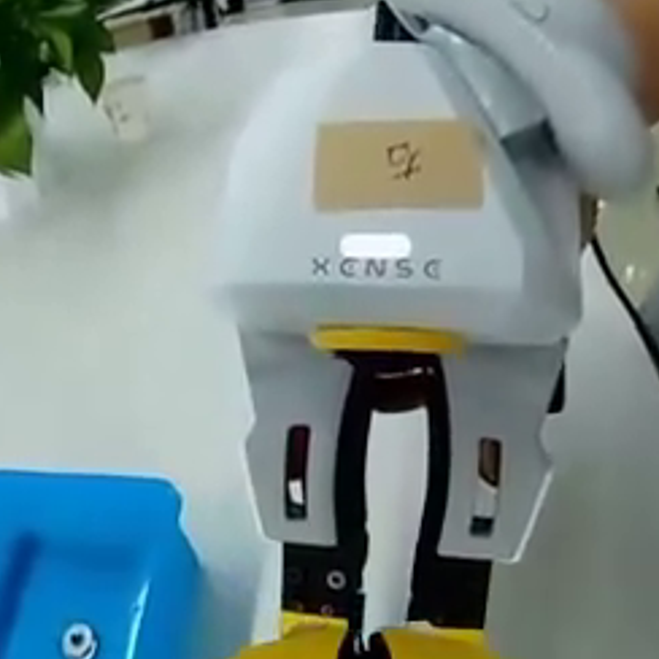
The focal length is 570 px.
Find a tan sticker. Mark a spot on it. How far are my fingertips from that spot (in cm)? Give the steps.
Where the fingertips would meet: pixel (375, 640), depth: about 11.6 cm
Tan sticker: pixel (368, 166), depth: about 8.5 cm
Forward = object depth - fingertip depth = 8.5 - 11.6 = -3.1 cm
Right of the fingertips: about -0.2 cm
Down from the fingertips: about -9.1 cm
Straight-line distance = sqrt(forward^2 + right^2 + down^2) = sqrt((-3.1)^2 + (-0.2)^2 + (-9.1)^2) = 9.6 cm
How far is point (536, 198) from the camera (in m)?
0.097
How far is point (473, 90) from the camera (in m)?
0.088
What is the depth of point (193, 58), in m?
1.104
